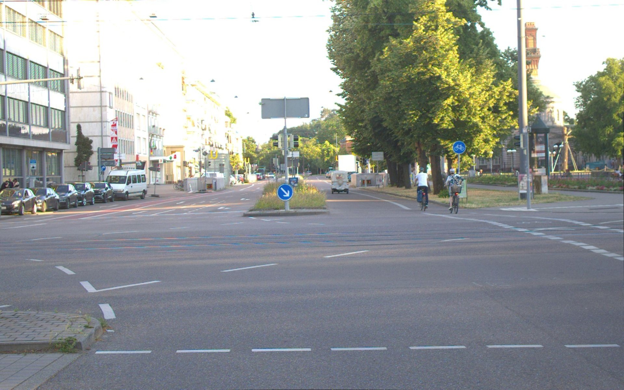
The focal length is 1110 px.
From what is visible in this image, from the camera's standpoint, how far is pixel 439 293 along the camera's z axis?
47.5 ft

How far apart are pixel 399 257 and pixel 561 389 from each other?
37.2 ft

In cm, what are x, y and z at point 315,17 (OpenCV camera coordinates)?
(13, -409, 2647)

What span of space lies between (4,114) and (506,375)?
72.8 metres

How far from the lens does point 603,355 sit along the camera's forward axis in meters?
9.65

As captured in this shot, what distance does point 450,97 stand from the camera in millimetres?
58141

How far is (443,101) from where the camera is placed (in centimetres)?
5782

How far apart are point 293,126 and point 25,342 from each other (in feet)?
119

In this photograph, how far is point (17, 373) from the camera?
29.0 feet

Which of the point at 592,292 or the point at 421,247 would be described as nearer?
the point at 592,292

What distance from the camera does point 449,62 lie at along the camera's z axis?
59761 mm

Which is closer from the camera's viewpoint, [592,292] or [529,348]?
[529,348]

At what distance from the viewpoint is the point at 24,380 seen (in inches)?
338

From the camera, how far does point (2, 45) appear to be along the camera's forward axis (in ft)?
254

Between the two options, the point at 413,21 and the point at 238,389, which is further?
the point at 413,21

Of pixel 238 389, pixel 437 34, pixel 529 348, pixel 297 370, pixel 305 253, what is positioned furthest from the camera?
pixel 437 34

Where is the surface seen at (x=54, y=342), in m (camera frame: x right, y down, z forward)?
(-2.29, 1.34, 9.97)

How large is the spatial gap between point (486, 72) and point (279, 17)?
35.5 metres

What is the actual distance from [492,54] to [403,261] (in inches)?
1692

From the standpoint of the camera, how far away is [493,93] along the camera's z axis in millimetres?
57206

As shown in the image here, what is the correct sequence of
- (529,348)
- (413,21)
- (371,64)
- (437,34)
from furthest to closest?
(371,64) → (413,21) → (437,34) → (529,348)

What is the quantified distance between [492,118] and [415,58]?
5.22m

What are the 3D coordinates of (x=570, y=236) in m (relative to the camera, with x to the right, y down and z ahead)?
(5.56, 0.96, 23.75)
